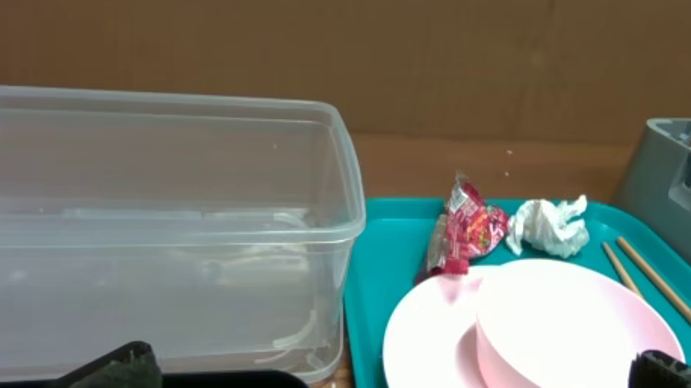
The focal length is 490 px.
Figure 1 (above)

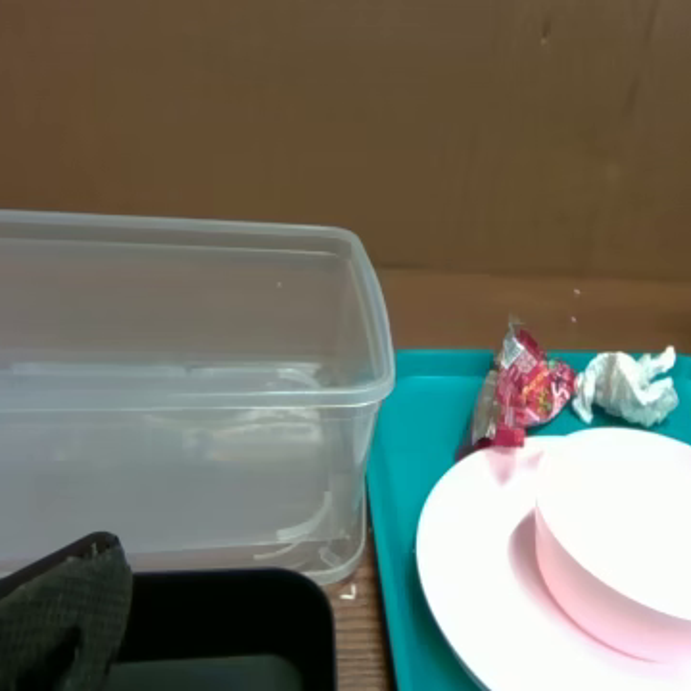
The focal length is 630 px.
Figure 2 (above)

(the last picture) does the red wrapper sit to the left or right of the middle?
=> right
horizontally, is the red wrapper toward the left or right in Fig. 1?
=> right
